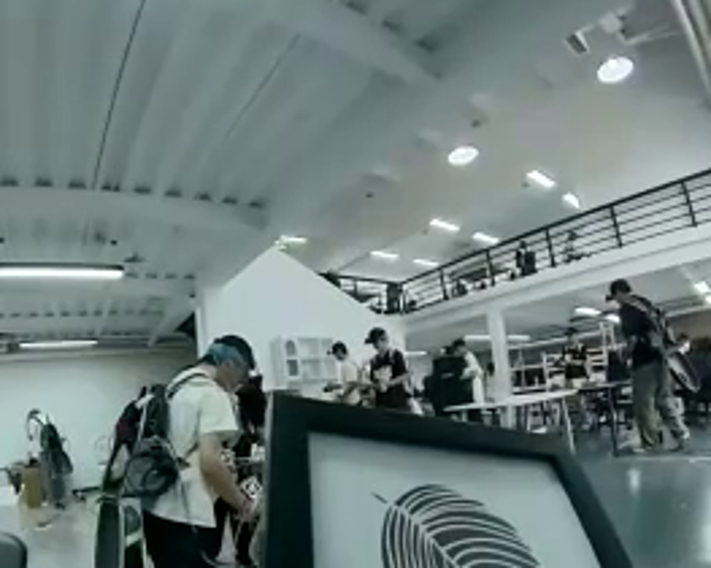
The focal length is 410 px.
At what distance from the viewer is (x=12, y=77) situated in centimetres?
157.8

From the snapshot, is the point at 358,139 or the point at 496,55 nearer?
the point at 496,55

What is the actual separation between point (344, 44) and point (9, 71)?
5.213ft

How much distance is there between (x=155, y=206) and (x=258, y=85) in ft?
4.26

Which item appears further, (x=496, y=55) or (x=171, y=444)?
(x=496, y=55)

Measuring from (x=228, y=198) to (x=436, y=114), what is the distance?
69.45 inches

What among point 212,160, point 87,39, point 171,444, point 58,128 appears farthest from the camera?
point 212,160

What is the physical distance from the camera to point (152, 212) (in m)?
2.88

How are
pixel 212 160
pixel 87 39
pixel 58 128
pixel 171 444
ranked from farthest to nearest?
1. pixel 212 160
2. pixel 58 128
3. pixel 87 39
4. pixel 171 444

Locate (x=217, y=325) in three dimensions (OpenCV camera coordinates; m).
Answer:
(-1.608, 0.452, 4.596)

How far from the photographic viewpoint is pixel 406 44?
2.03 meters

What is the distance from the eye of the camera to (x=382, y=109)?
94.26 inches

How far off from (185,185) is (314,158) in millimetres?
976

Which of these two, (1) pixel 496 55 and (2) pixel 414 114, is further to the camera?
(2) pixel 414 114

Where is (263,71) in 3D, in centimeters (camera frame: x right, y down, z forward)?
(-44.7, -113.1, 209.3)

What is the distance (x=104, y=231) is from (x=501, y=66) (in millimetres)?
3210

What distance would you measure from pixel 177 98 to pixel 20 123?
906 millimetres

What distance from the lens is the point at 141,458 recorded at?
116.6cm

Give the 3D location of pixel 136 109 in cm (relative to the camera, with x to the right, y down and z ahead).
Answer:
(-117.9, -103.7, 211.0)

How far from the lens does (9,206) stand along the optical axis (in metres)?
2.28

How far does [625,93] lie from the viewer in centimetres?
567.5

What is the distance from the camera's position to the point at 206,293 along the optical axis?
4.61m

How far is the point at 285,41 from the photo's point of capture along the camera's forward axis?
194.2 centimetres
